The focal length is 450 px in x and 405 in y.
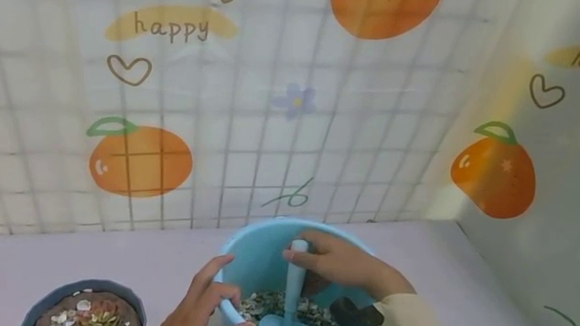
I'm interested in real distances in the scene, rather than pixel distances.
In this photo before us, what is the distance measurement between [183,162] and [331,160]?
0.250m

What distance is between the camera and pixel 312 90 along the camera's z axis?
66.6 cm

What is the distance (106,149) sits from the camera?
2.155ft

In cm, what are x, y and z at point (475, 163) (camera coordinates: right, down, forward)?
(32.4, 0.0, 82.8)

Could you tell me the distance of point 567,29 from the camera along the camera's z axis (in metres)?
0.637

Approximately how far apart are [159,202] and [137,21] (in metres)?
0.360

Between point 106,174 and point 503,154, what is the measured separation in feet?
2.137

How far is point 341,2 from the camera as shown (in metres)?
0.572

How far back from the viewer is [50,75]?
0.563 meters

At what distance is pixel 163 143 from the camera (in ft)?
2.218

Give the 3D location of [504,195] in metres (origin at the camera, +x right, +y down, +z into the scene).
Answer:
(0.358, 0.059, 0.795)

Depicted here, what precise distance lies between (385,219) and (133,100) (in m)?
0.560

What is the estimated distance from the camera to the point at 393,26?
0.613 m

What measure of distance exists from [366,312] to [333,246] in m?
0.092

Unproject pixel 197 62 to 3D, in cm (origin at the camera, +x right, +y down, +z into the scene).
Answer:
(-12.4, -14.9, 59.4)

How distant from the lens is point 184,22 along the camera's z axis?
0.549m

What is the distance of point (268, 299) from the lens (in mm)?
689

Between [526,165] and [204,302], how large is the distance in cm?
55.8
